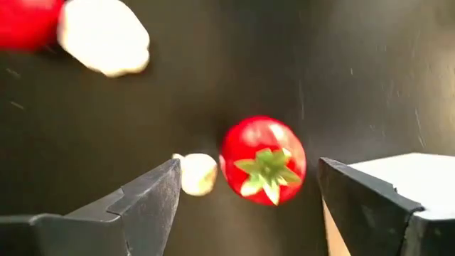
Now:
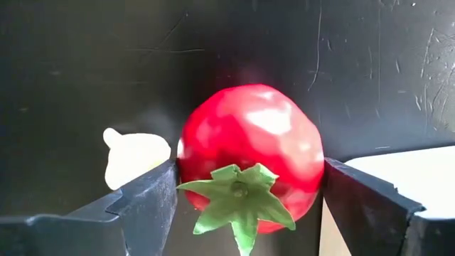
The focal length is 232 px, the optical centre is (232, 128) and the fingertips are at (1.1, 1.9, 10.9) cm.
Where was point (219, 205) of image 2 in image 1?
[255, 177]
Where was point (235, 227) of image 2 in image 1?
[265, 189]
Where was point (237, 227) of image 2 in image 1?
[267, 189]
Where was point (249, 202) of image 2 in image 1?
[270, 175]
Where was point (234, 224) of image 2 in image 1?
[265, 187]
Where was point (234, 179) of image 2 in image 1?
[264, 161]
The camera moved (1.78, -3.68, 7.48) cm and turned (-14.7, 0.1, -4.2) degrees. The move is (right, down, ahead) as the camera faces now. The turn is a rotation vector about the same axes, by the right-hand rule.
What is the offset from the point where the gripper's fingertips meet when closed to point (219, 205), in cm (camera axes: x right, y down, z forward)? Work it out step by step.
Match in image 1: (255, 177)
Lens distortion: small
With the camera's turn undone = (255, 177) rotated by (14.7, -0.1, 4.2) degrees = (253, 118)
Parallax in y = 118 − 205 = -87 px
Pixels from centre = 118 − 128 = -10 px
Depth = (focal length × move down − pixels from centre × move ahead) / parallax = (232 × (-3.68) − (-10) × 7.48) / (-87) = (-853.76 − (-74.8)) / (-87) = -778.96 / (-87) = 9.0 cm
Right of the camera = (x − centre x) × depth / focal length = (219 − 232) × 9.0 / 232 = -0.5 cm
Down from the camera = (y − centre y) × depth / focal length = (205 − 128) × 9.0 / 232 = 3.0 cm
Offset = (right, down, depth) − fingertips = (-0.5, 3.0, 9.0) − (1.1, 1.9, 10.9) = (-1.6, 1.1, -1.9) cm
If I closed now, would that point be between the fingertips? yes
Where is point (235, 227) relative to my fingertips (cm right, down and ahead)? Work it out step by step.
Match in image 1: (265, 189)
Lens distortion: small
With the camera's turn undone = (265, 189) rotated by (14.7, -0.1, 4.2) degrees = (261, 130)
Parallax in y = 130 − 227 = -97 px
Pixels from centre = 130 − 128 = 2 px
Depth = (focal length × move down − pixels from centre × move ahead) / parallax = (232 × (-3.68) − 2 × 7.48) / (-97) = (-853.76 − 14.96) / (-97) = -868.72 / (-97) = 9.0 cm
Right of the camera = (x − centre x) × depth / focal length = (235 − 232) × 9.0 / 232 = 0.1 cm
Down from the camera = (y − centre y) × depth / focal length = (227 − 128) × 9.0 / 232 = 3.8 cm
Offset = (right, down, depth) − fingertips = (0.1, 3.8, 9.0) − (1.1, 1.9, 10.9) = (-1.0, 1.9, -1.9) cm
If I closed now, would that point be between the fingertips? maybe
